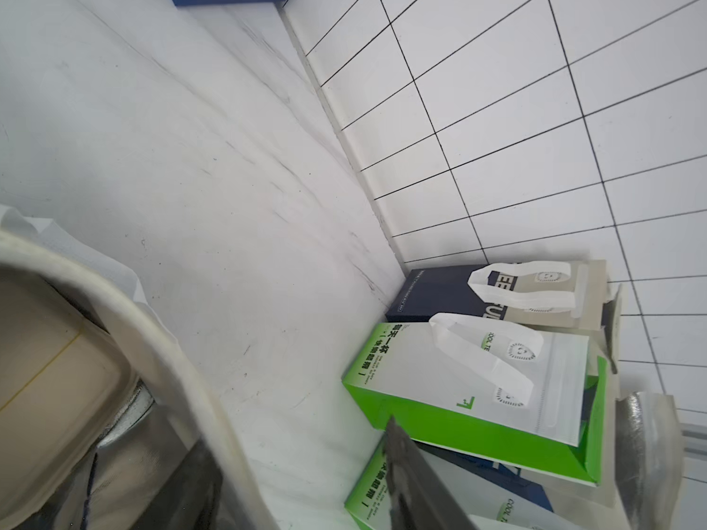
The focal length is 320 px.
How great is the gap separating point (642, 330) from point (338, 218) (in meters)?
0.45

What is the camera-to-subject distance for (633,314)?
0.50m

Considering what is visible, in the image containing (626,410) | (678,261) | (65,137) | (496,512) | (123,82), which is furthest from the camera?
(626,410)

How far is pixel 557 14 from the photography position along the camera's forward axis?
375 millimetres

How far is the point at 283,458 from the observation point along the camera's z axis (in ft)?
1.29

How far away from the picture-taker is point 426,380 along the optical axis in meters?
0.41

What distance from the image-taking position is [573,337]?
1.246ft

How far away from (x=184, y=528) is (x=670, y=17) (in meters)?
0.50

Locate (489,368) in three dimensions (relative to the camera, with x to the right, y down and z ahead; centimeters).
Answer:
(13.9, 10.3, 36.1)

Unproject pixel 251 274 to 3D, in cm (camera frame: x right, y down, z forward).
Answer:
(-13.4, 1.2, 39.7)

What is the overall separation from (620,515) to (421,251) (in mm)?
400

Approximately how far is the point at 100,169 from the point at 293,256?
248mm

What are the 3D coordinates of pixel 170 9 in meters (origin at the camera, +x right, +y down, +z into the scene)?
(-0.226, -0.295, 0.360)

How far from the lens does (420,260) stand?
639 mm

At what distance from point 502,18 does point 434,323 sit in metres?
0.35

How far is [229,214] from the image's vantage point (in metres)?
0.38

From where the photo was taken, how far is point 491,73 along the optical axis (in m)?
0.43

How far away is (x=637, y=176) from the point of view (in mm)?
415

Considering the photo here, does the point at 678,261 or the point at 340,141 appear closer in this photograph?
the point at 678,261

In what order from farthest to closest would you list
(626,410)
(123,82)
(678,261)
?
(626,410)
(678,261)
(123,82)

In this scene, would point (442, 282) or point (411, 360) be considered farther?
point (442, 282)

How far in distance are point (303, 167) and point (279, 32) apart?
203mm

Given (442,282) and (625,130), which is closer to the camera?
(625,130)
